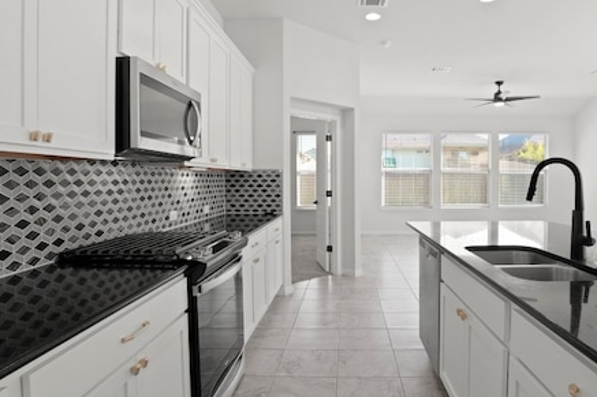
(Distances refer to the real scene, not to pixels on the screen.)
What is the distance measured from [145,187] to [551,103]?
851cm

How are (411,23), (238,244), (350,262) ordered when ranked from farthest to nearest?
(350,262)
(411,23)
(238,244)

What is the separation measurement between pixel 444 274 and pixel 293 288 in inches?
104

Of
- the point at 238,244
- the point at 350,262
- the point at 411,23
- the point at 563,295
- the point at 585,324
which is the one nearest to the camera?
the point at 585,324

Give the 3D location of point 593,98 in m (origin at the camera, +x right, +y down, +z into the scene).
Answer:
(6.45, -2.18, 7.04)

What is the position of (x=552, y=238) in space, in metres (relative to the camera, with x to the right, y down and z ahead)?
(1.61, 0.25, 2.09)

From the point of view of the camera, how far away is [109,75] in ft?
5.72

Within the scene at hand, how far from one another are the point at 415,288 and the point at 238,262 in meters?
2.76

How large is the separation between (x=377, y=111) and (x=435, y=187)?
7.31ft

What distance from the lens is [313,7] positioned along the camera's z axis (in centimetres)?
371

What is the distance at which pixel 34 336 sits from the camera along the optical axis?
3.38ft

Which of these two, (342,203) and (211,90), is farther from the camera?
(342,203)

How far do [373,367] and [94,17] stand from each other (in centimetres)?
254

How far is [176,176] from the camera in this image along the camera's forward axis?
3.09 metres

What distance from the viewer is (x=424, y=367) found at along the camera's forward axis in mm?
2458

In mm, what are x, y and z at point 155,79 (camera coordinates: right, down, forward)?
(-719, -616, 1976)

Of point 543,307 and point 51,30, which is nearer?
point 543,307

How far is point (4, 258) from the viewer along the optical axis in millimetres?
1650

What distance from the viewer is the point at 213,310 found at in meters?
1.95

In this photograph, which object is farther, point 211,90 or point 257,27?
point 257,27

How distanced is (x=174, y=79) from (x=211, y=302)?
4.15ft

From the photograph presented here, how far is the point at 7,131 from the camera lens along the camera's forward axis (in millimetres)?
1257

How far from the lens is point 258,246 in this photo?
3063 millimetres
